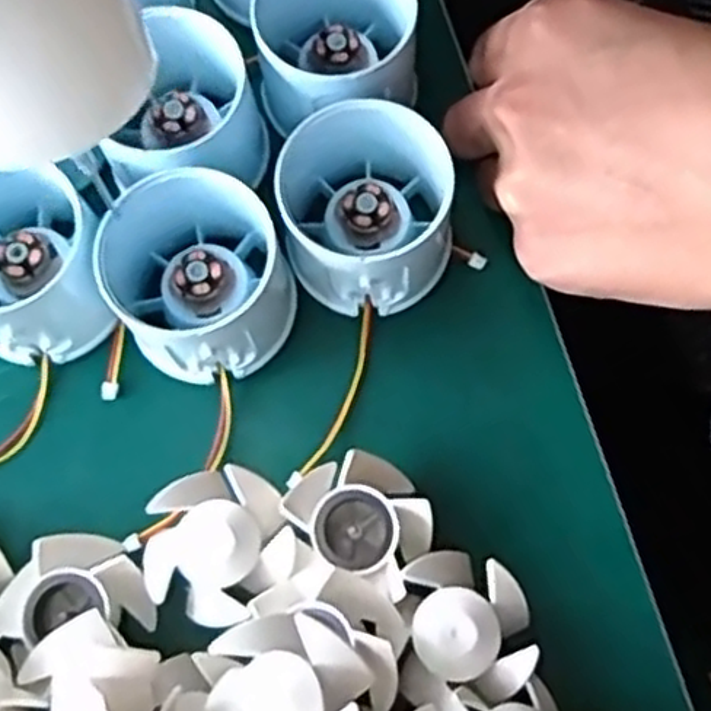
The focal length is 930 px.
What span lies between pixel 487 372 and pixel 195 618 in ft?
0.38

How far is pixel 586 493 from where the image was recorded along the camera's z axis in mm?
295

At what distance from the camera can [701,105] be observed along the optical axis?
23.2 cm

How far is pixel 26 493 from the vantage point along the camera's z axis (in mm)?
298

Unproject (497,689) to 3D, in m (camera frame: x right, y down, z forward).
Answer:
(0.040, 0.093, 0.272)

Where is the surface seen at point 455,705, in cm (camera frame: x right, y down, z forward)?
(2.7, 9.4, 26.4)

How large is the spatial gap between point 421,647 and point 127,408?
11.7cm

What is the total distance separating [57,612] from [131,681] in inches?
1.43

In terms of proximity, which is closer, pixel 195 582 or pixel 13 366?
pixel 195 582

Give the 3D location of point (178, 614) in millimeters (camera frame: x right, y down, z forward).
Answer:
(-52, 76, 285)

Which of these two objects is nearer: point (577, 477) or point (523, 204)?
point (523, 204)

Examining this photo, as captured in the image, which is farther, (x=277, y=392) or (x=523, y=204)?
(x=277, y=392)

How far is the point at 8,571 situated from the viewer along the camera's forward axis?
0.29 meters

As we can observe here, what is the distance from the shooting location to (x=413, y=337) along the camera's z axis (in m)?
0.31

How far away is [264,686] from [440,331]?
4.80 inches

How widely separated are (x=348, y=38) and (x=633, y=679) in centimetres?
21.5

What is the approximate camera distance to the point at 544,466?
298 mm

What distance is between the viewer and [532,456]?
29.9 centimetres

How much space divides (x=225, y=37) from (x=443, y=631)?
187mm

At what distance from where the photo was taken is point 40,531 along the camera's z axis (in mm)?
295

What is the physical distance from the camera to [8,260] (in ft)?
0.93
